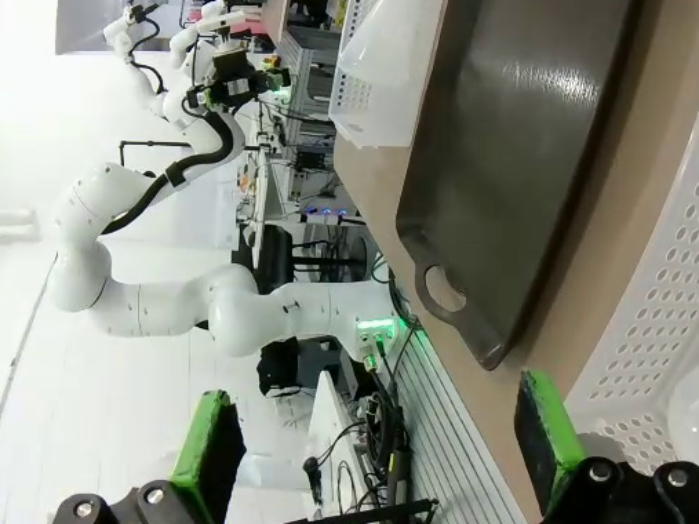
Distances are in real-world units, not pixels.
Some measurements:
Point (x=22, y=31) lies at a distance from point (x=470, y=79) of about 13.1 ft.
Between point (x=539, y=80) and point (x=37, y=221), the one lying at greater depth is point (x=37, y=221).
The depth of point (x=286, y=385) is 10.3 ft.
